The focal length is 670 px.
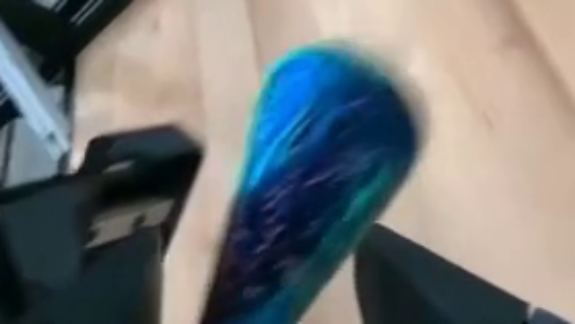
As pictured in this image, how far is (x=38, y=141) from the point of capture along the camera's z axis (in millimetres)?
569

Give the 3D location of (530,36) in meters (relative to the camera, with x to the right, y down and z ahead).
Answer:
(0.098, -0.052, 0.283)

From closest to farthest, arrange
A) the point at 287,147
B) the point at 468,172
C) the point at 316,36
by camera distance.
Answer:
the point at 287,147
the point at 468,172
the point at 316,36

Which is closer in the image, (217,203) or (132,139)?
(132,139)

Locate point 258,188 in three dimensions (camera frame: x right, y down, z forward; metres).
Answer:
(-0.004, 0.003, 0.083)

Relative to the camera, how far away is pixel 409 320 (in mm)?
90

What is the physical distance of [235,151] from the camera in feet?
1.254

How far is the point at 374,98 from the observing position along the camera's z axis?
76mm

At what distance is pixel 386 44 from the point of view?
0.336 m

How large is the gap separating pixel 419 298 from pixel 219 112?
330 millimetres

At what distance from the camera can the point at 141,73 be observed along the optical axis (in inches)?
19.47

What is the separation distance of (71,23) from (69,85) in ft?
0.187

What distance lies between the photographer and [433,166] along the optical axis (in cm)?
29.1

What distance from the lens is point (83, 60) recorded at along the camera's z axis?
1.884 ft

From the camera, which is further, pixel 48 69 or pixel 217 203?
pixel 48 69

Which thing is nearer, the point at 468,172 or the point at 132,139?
the point at 132,139

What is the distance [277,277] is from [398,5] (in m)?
0.276

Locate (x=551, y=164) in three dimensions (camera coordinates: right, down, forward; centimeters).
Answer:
(9.5, 0.0, 25.7)

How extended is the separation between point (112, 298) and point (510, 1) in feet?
0.866

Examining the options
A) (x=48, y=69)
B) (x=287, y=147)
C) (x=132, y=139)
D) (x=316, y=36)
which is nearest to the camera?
(x=287, y=147)

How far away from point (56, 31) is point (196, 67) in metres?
0.197

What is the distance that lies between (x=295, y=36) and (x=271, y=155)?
31.4 cm

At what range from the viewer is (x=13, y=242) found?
0.153m
